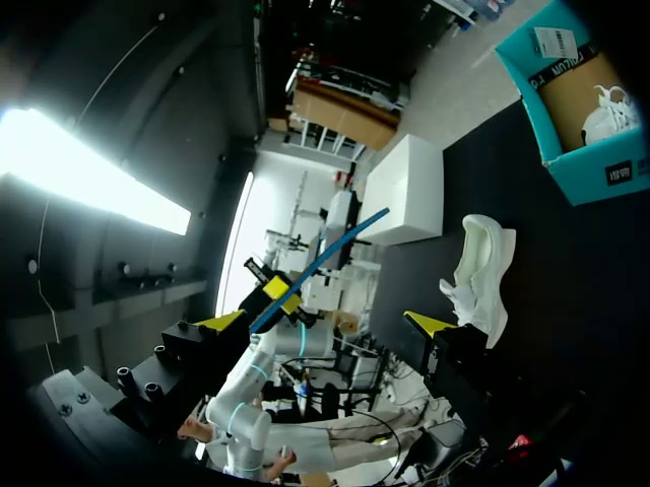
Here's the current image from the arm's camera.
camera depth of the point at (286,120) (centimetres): 431.6
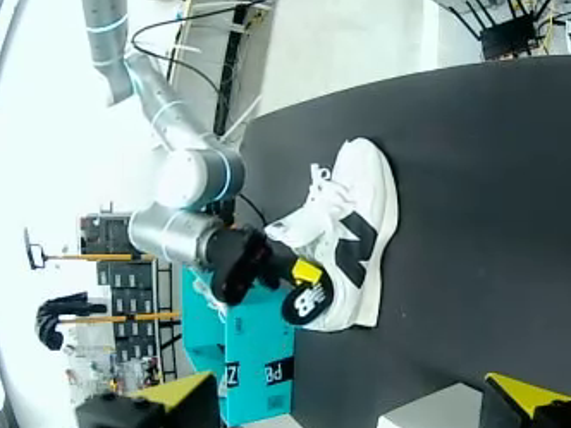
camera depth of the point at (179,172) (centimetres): 57.7
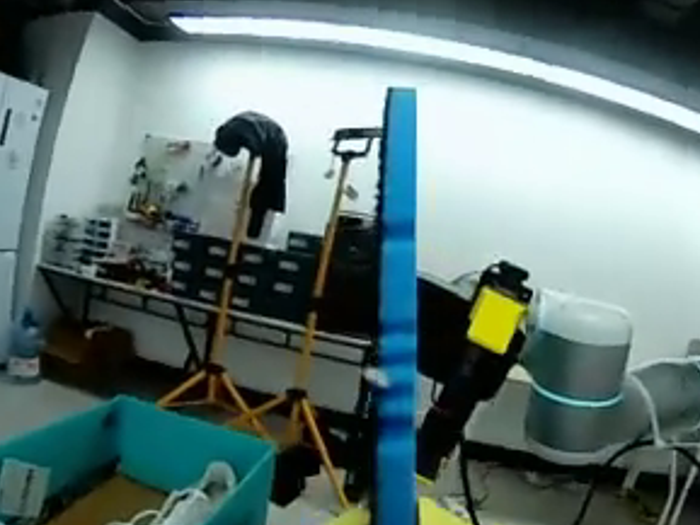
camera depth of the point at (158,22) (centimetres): 346.2
